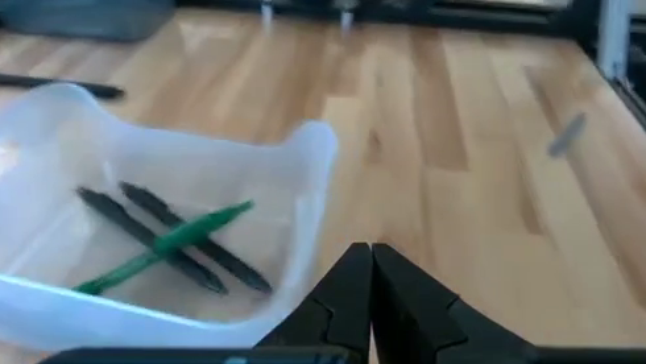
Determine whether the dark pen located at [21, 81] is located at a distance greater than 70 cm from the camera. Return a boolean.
false
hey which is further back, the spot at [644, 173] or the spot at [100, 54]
the spot at [100, 54]
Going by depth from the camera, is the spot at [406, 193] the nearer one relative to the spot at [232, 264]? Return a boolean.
false
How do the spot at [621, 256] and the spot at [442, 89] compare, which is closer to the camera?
the spot at [621, 256]
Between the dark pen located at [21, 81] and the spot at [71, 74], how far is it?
4.4 cm
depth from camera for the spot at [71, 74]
45.2 cm
